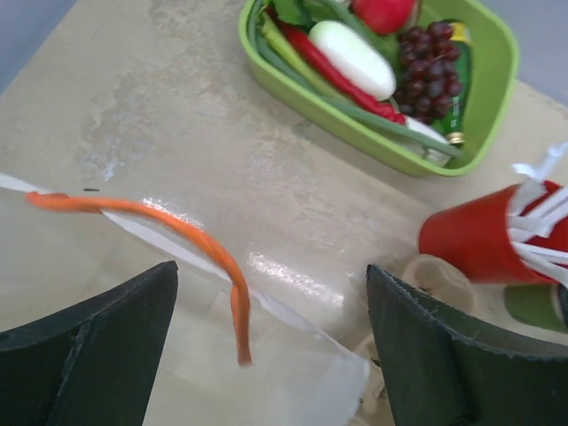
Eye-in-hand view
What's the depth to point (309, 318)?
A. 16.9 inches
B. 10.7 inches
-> A. 16.9 inches
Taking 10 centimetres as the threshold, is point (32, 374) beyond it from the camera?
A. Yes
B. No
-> B. No
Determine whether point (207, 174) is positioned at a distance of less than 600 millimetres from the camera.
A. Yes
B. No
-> A. Yes
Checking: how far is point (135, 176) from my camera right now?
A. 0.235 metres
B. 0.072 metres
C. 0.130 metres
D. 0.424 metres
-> D. 0.424 metres
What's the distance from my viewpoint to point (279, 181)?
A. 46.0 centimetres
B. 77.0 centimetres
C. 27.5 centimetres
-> A. 46.0 centimetres
